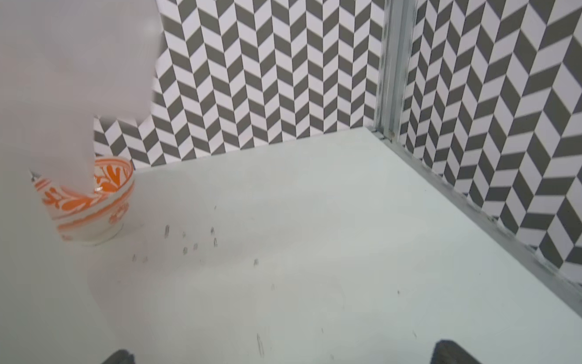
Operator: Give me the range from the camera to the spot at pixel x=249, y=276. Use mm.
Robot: 264 mm.
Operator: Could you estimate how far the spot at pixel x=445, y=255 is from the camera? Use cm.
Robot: 28.8 cm.
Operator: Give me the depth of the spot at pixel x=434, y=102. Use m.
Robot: 0.445 m.
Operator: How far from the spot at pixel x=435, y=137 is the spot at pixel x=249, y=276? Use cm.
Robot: 34.2 cm.
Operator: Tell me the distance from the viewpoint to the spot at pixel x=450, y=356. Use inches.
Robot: 3.4 in.
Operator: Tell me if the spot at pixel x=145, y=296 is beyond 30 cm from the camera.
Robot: No.
